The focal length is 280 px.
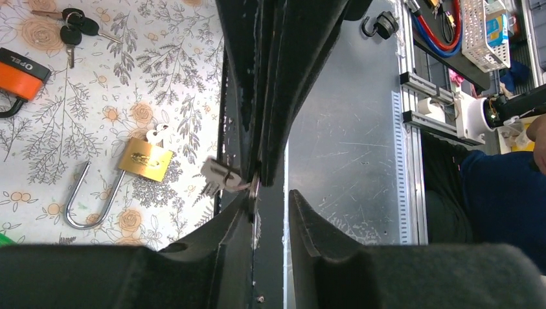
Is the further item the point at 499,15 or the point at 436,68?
the point at 499,15

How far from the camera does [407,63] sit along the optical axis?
0.805 metres

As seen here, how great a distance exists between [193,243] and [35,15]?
16.76 inches

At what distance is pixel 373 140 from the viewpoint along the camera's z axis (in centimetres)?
66.4

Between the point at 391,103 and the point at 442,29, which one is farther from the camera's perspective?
the point at 442,29

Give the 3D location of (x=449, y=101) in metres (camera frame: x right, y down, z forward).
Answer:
(0.561, -0.169, 0.874)

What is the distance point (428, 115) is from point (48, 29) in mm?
862

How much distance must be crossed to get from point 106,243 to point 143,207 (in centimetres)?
5.9

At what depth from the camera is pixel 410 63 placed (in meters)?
0.814

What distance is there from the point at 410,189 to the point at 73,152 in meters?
0.720

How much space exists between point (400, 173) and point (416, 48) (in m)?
0.457

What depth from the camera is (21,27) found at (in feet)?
1.093

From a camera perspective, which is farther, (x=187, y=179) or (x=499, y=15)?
(x=499, y=15)

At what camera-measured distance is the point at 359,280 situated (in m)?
0.040

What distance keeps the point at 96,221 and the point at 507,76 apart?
13.702 feet

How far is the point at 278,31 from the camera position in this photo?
77 mm

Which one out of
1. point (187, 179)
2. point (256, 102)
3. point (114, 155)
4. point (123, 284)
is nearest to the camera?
point (123, 284)

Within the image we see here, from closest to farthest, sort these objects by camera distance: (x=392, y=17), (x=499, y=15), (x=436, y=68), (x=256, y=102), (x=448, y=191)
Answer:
(x=256, y=102), (x=392, y=17), (x=448, y=191), (x=436, y=68), (x=499, y=15)

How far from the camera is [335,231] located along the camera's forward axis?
8.7cm

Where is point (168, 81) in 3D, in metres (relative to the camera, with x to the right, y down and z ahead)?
(-0.157, -0.110, 0.419)

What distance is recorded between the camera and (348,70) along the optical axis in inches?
25.69

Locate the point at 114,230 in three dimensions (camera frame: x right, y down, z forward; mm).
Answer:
(-202, 97, 352)

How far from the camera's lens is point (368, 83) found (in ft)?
2.252
